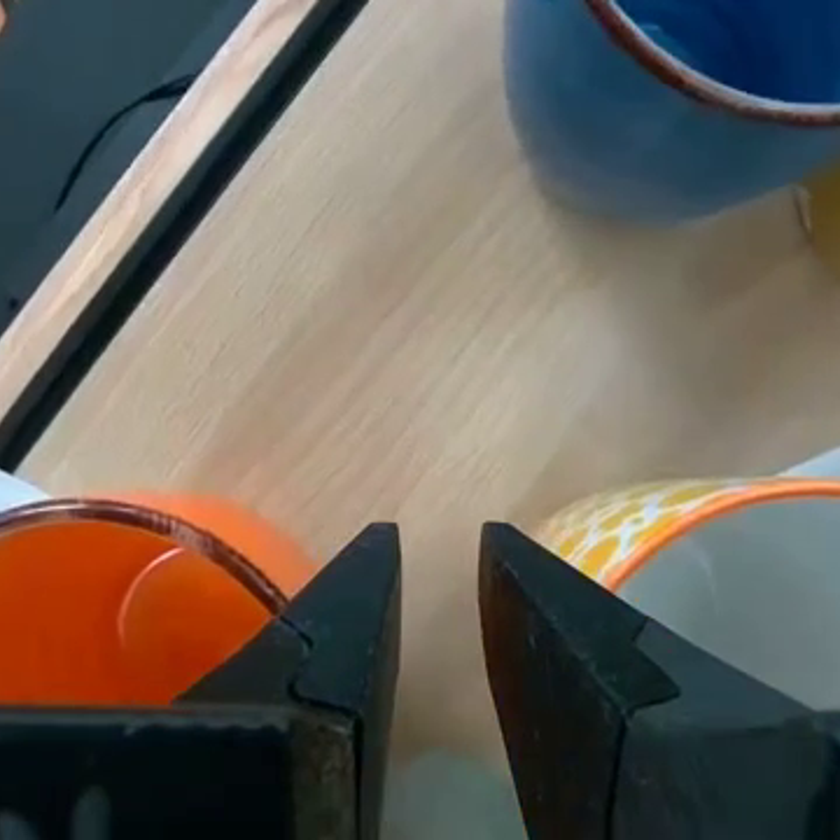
From the camera's view, does the blue mug at 687,101 add to the count of things on the gripper's right side?
a. no
b. yes
b
Stitching this image onto the left end of a panorama, would the blue mug at 687,101 sit nearer the stitch line than the far edge?
a. no
b. yes
b
